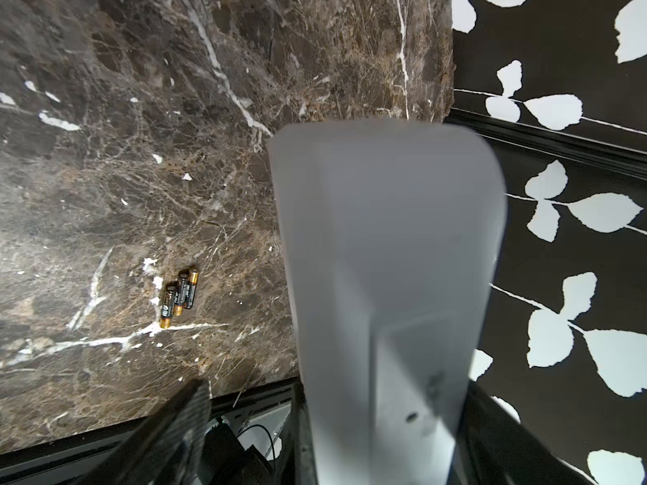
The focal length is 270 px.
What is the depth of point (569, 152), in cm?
57.5
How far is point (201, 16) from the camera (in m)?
0.198
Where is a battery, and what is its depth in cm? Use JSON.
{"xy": [192, 270], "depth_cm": 28.0}
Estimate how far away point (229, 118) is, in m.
0.246
